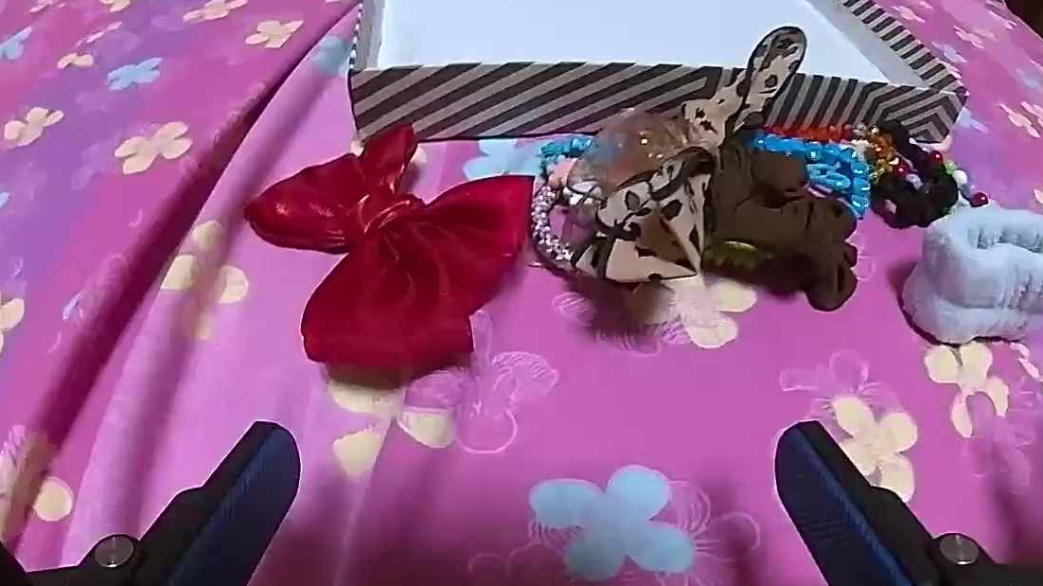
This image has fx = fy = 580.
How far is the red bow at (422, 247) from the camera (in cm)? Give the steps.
Physical size ≈ 7.5 cm
Edge pixels: (309, 298), (531, 199)
Size in pixels = √((531 - 309)² + (298 - 199)²) = 243 px
Distance from the camera = focal length · physical size / size in pixels = 580 · 7.5 / 243 = 17.9 cm
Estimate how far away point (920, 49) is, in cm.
29.3
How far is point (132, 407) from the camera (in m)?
0.132
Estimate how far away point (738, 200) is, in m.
0.180
